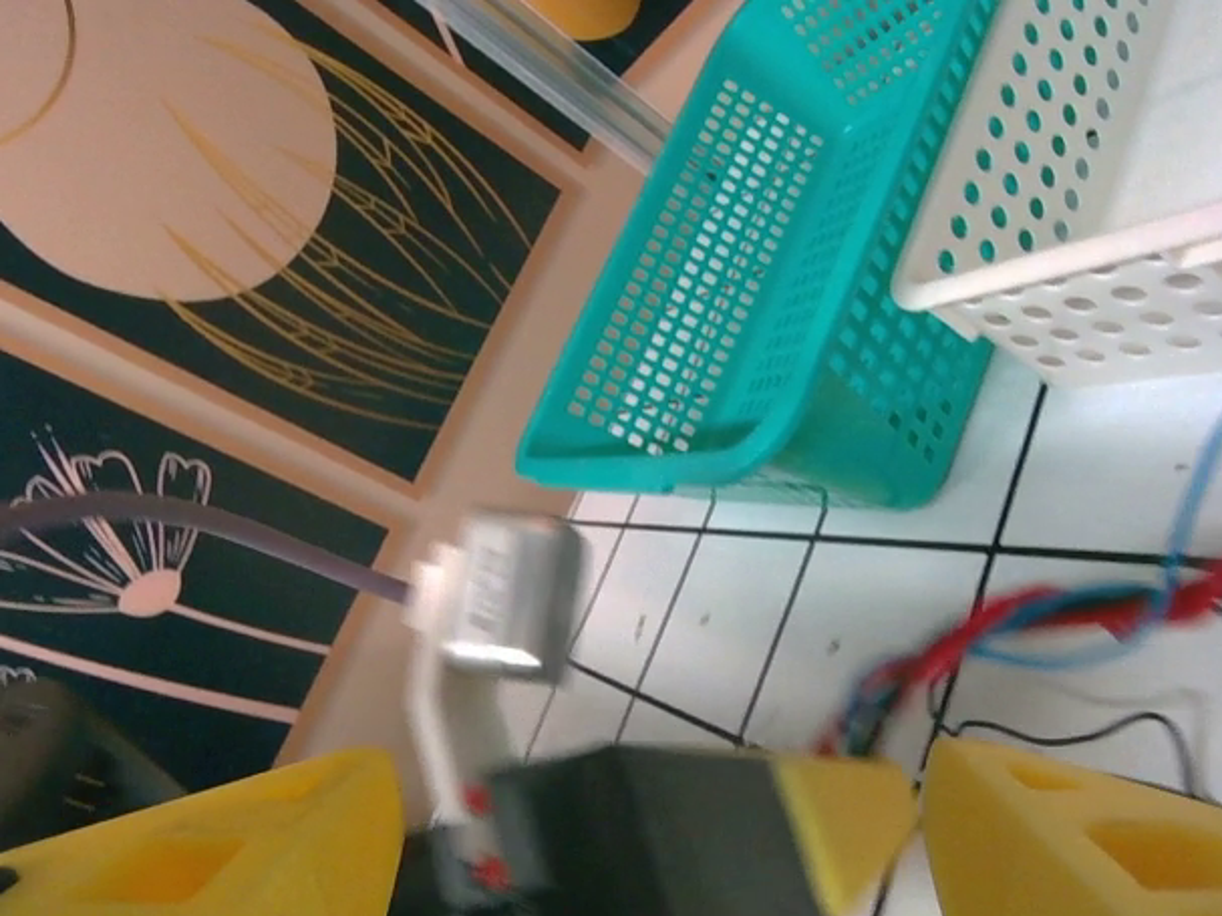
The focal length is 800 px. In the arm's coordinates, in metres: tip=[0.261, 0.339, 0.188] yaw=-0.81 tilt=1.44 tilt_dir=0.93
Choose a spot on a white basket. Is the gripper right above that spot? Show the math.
White basket: at (1156, 109)
Spot straight below the gripper: below the picture
Error right in the picture ~ 0.126 m
Error up in the picture ~ 0.292 m
Picture right, in the arm's axes = (cos(yaw), sin(yaw)) = (cos(-0.81), sin(-0.81)) = (0.689, -0.724)
Picture up, in the arm's axes = (-sin(yaw), cos(yaw)) = (0.724, 0.689)
Move = error right * picture right + error up * picture up = 0.126 * (0.689, -0.724) + 0.292 * (0.724, 0.689) = (0.298, 0.110) m
New position = tip + move = (0.261, 0.339) + (0.298, 0.110) = (0.559, 0.449) m
Length of the move = sqrt(0.298**2 + 0.110**2) = 0.318 m
Lined up (within 0.02 m)? 0.318 >= 0.02, so no
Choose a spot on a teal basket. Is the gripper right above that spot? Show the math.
Teal basket: at (739, 351)
Spot straight below the gripper: below the picture
Error right in the picture ~ -0.096 m
Error up in the picture ~ 0.401 m
Picture right, in the arm's axes = (cos(yaw), sin(yaw)) = (cos(-0.81), sin(-0.81)) = (0.689, -0.724)
Picture up, in the arm's axes = (-sin(yaw), cos(yaw)) = (0.724, 0.689)
Move = error right * picture right + error up * picture up = -0.096 * (0.689, -0.724) + 0.401 * (0.724, 0.689) = (0.224, 0.346) m
New position = tip + move = (0.261, 0.339) + (0.224, 0.346) = (0.485, 0.685) m
Length of the move = sqrt(0.224**2 + 0.346**2) = 0.412 m
Lined up (within 0.02 m)? 0.412 >= 0.02, so no
